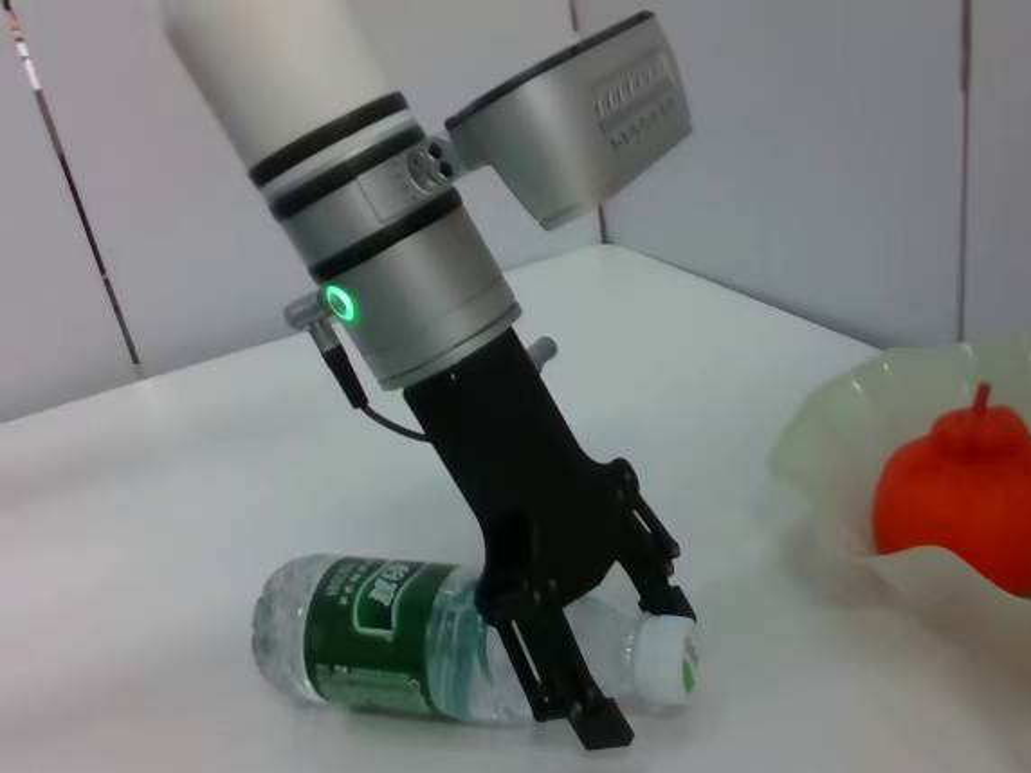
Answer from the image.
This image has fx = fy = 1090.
Query: Test: the white cap at column 662, row 649 width greater than 0.06 m? Answer yes or no.
Result: No.
Query: Depth reading at the bottle at column 370, row 635 (m)?
Result: 0.421
Query: Compute the depth of the white cap at column 662, row 649 in camera coordinates. Use m.
Result: 0.406
